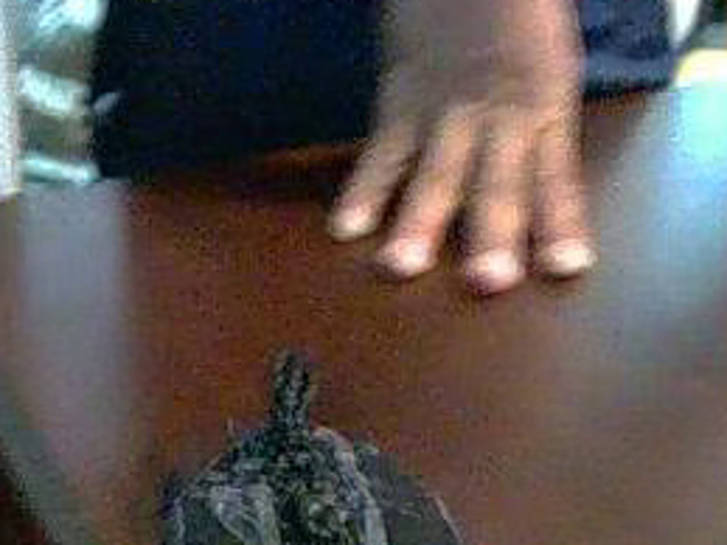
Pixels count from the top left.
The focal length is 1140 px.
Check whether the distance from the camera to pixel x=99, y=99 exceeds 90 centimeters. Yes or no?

No.

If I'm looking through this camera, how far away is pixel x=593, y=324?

36.8 centimeters.

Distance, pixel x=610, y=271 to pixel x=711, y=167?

12.7 centimeters.

